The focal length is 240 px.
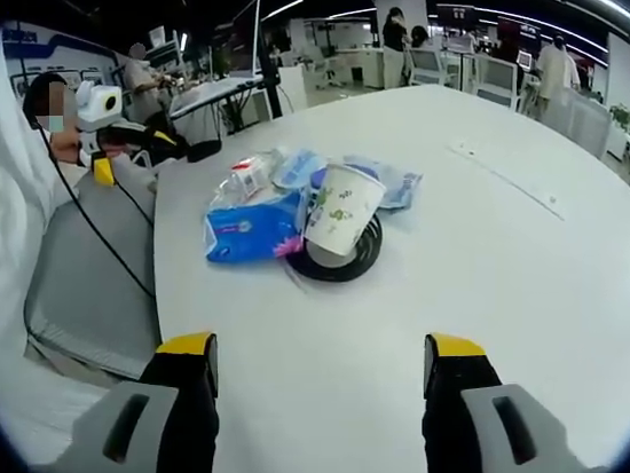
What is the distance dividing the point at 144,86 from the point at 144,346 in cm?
237.2

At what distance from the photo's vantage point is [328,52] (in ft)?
12.697

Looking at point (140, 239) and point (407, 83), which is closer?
point (140, 239)

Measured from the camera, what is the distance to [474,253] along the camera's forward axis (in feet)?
0.796

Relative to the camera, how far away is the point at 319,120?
23.56 inches

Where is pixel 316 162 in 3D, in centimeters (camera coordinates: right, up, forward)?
(0.3, 12.7, 40.0)

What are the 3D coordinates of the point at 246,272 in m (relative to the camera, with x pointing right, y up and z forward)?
(-0.080, -0.042, 0.277)

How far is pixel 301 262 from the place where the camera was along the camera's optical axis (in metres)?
0.254

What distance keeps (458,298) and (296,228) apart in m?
0.190

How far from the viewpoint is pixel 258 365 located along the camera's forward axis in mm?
196

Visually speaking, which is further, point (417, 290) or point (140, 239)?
point (140, 239)

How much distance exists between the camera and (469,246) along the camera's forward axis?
0.251 metres

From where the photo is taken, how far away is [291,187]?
36.7cm

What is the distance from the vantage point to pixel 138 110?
166.7 cm

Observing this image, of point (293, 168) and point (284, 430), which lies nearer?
point (284, 430)

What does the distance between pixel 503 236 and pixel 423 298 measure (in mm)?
156

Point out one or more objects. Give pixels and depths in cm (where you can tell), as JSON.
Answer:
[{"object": "paper cup", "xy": [341, 212], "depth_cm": 22.8}, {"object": "bottle", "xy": [247, 175], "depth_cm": 35.0}, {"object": "black coiled cable", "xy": [339, 262]}, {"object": "tissue pack", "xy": [254, 234], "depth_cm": 28.2}]

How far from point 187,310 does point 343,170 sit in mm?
233
